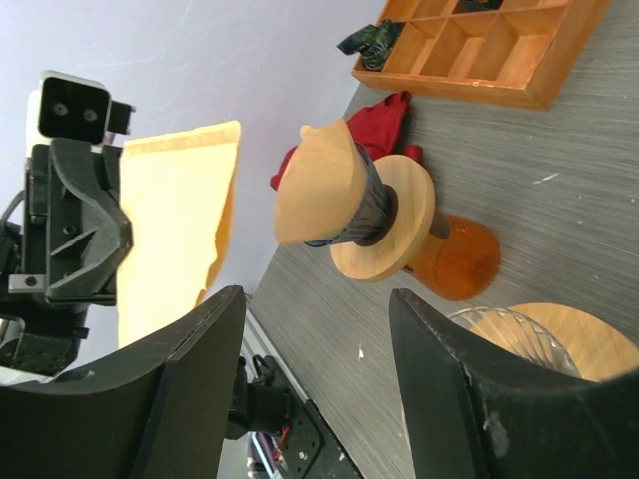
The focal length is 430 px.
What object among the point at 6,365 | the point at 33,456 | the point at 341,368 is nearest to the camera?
the point at 33,456

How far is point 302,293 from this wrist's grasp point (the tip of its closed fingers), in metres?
0.548

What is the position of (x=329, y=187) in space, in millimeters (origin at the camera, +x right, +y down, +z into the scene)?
(8, -41, 340)

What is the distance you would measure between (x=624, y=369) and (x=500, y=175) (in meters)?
0.303

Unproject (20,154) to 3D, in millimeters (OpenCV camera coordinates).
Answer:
(-441, -126, 637)

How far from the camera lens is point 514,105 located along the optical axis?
47.4cm

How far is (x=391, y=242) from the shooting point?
0.360m

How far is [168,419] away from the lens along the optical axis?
0.255 ft

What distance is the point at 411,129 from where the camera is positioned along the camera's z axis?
613 mm

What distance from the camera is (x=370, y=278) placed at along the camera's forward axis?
0.366 meters

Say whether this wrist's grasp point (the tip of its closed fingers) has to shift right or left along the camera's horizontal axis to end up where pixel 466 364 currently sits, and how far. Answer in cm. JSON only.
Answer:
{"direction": "right", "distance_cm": 2.9}

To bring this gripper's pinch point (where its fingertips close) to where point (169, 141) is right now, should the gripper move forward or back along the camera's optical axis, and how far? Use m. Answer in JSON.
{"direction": "forward", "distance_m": 0.020}

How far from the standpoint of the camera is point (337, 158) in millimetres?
341

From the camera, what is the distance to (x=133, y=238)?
20.2cm

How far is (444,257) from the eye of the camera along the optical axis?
41.7 cm

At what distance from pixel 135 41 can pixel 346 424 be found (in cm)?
62.2

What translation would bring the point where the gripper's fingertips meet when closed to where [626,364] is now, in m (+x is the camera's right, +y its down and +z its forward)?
(0.147, 0.039, 0.051)

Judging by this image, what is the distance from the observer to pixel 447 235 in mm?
399

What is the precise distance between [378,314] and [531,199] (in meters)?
0.223

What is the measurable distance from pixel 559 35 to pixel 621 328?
282 millimetres

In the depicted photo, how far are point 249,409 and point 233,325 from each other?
477 millimetres

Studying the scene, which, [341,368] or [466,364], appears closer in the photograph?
[466,364]

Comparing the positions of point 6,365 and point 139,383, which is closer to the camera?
point 139,383

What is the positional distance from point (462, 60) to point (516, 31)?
0.081 metres

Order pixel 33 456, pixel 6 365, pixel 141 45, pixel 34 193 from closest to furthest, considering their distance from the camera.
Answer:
1. pixel 33 456
2. pixel 34 193
3. pixel 6 365
4. pixel 141 45

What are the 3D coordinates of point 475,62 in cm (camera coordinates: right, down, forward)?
(18.1, -20.4, 49.6)

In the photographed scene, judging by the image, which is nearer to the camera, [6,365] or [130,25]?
[6,365]
